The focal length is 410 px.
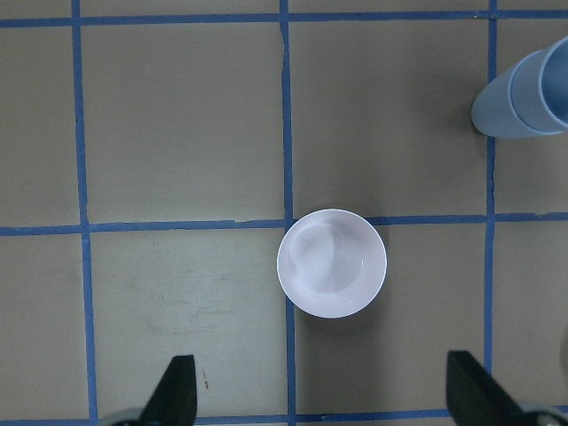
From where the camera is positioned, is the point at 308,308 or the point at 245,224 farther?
the point at 245,224

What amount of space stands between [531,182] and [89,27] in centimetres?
54.4

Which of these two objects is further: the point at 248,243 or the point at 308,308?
the point at 248,243

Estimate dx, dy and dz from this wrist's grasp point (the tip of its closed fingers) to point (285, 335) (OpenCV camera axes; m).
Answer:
(-0.014, 0.088, 0.332)

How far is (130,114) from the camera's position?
0.475m

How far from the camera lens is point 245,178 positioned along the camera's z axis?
0.481m

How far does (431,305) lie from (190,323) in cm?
28.9

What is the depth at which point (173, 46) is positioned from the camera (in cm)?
47.1

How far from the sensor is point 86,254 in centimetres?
48.3

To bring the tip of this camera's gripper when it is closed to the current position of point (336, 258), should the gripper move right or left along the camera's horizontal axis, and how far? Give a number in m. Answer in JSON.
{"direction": "right", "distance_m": 0.047}

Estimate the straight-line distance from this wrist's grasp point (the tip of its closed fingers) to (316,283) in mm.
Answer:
328

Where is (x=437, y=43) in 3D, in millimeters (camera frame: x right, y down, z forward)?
(174, -197, 475)

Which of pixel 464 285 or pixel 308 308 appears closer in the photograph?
pixel 308 308

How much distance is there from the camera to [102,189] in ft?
1.573

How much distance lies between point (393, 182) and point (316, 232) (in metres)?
0.109

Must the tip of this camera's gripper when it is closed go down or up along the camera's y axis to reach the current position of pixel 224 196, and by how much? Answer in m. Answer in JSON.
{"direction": "up", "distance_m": 0.079}

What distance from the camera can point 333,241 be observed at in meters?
0.483

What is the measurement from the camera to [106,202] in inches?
18.92

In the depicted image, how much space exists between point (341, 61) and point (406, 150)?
0.128m

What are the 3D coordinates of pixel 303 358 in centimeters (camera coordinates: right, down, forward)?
(2.1, 17.3, 49.4)

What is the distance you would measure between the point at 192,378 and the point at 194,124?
37.8 centimetres

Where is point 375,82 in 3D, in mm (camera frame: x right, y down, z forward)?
(104, -153, 477)

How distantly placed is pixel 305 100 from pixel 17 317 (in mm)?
425

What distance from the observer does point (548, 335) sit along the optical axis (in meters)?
0.497

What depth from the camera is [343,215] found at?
1.479 feet
